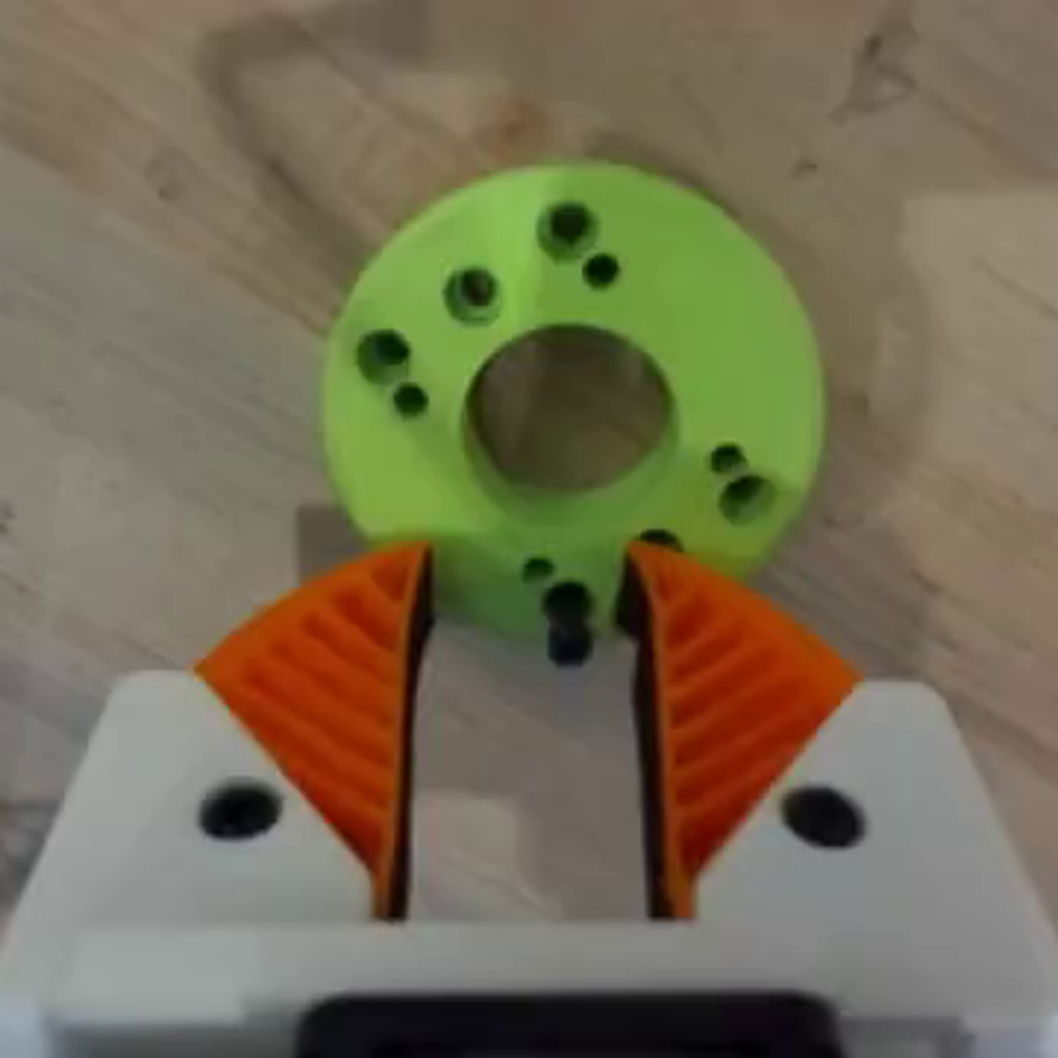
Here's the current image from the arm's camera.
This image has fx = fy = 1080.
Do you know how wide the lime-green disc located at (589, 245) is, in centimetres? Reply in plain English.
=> The lime-green disc located at (589, 245) is approximately 8.8 cm in width.
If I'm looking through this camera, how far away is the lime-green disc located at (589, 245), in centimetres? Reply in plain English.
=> In this image, the depth of the lime-green disc located at (589, 245) is roughly 18.5 cm.
